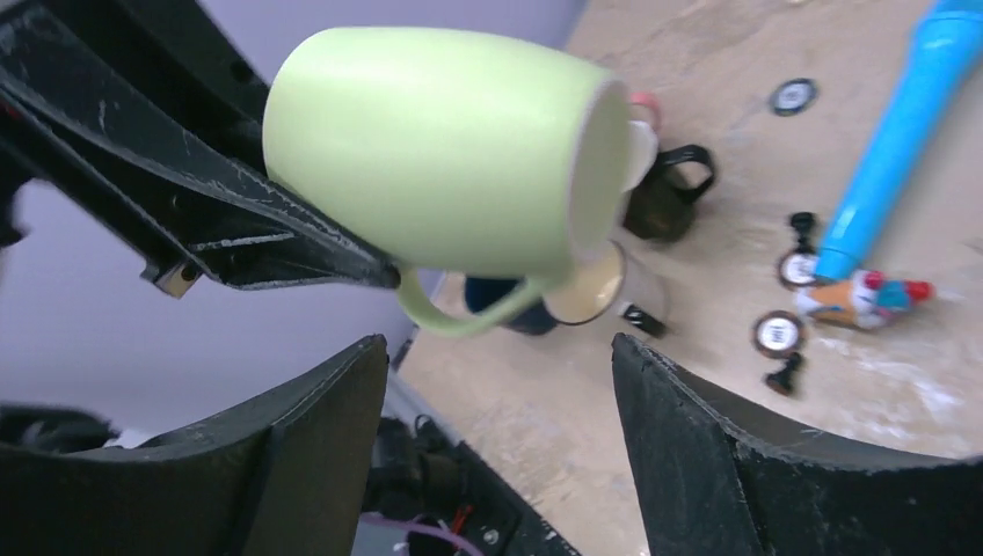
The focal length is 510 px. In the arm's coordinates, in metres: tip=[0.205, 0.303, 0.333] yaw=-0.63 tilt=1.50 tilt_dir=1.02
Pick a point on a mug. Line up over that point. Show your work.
Mug: pixel (456, 138)
Going straight down, the gripper lands at: (826, 532)
Error right in the image ≈ 0.027 m (as if seen from straight overhead; perspective puts the point's pixel left of the landing spot)
Error up in the image ≈ 0.044 m
Image right, in the arm's axes = (cos(yaw), sin(yaw)) = (cos(-0.63), sin(-0.63)) = (0.808, -0.589)
Image up, in the arm's axes = (-sin(yaw), cos(yaw)) = (0.589, 0.808)
Move = error right × image right + error up × image up = 0.027 × (0.808, -0.589) + 0.044 × (0.589, 0.808) = (0.048, 0.020) m
New position = tip + move = (0.205, 0.303) + (0.048, 0.020) = (0.253, 0.323) m
Distance to move = √(0.048² + 0.020²) = 0.052 m
Lined up before moving (within 0.02 m)? 0.052 ≥ 0.02, so no
